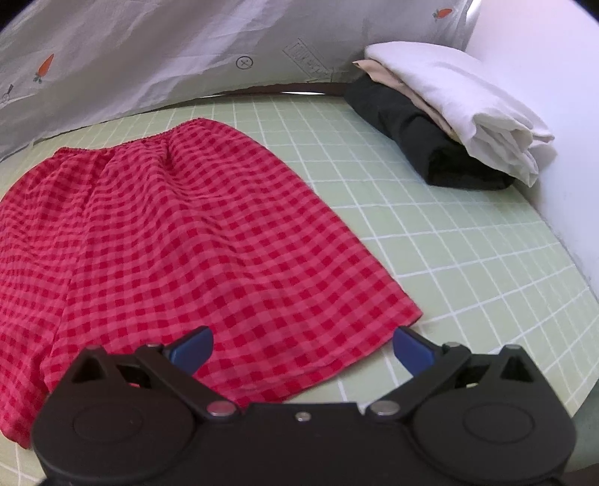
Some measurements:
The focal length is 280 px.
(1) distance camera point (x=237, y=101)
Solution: 0.466 m
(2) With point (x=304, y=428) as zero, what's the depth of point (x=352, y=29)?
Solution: 0.337 m
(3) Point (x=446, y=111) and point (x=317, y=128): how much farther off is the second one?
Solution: 0.156 m
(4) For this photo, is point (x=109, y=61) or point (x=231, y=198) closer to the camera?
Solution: point (x=231, y=198)
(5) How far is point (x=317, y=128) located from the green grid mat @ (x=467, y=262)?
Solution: 0.305 m
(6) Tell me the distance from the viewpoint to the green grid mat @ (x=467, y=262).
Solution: 0.258 m
